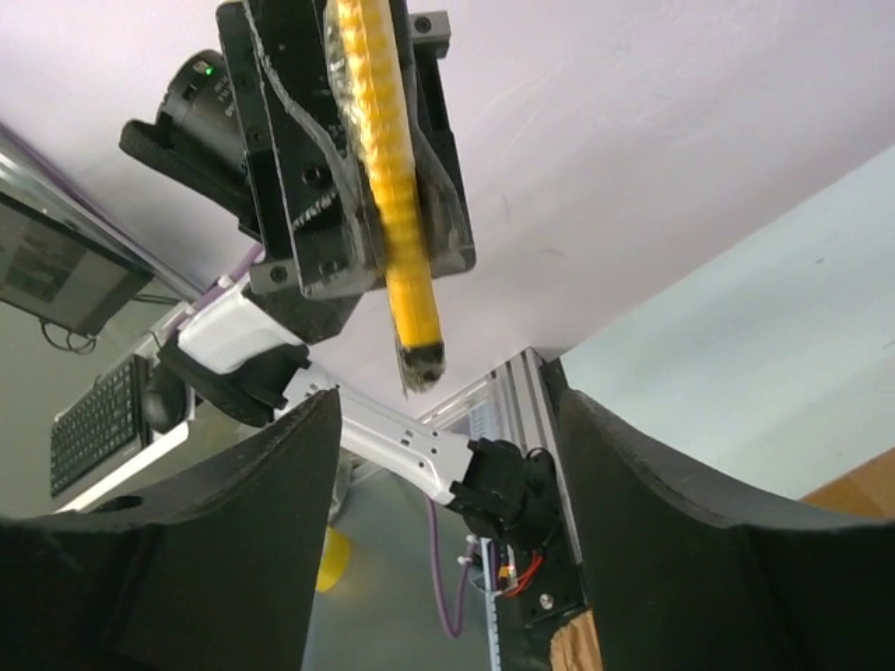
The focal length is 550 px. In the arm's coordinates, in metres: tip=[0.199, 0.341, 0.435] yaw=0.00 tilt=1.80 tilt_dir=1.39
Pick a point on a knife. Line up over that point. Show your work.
Knife: pixel (385, 183)
Spot straight below the gripper: below the picture
Offset right in the picture ≈ 0.027 m
Offset up in the picture ≈ 0.000 m
Picture right, in the arm's axes = (cos(yaw), sin(yaw)) = (cos(0.00), sin(0.00)) = (1.000, 0.000)
Picture up, in the arm's axes = (-sin(yaw), cos(yaw)) = (0.000, 1.000)
Move = offset right × picture right + offset up × picture up = 0.027 × (1.000, 0.000) + 0.000 × (0.000, 1.000) = (0.027, 0.000) m
Target = tip + move = (0.199, 0.341) + (0.027, 0.000) = (0.226, 0.341) m
Length of the move = √(0.027² + 0.000²) = 0.027 m
Lined up to begin with (within 0.02 m)? 0.027 ≥ 0.02, so no
